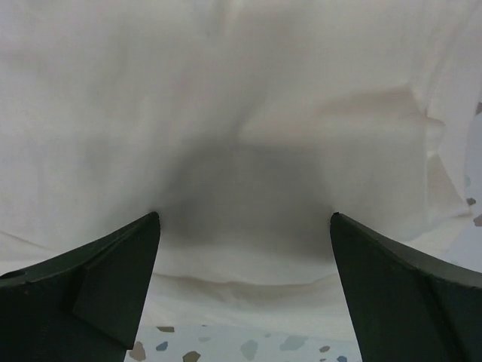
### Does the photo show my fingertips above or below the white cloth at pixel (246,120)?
The fingertips appear below the white cloth at pixel (246,120) in the photo.

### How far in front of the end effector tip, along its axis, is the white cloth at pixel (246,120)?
Looks like 41 mm.

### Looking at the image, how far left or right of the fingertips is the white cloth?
Just about 1 mm to the right.

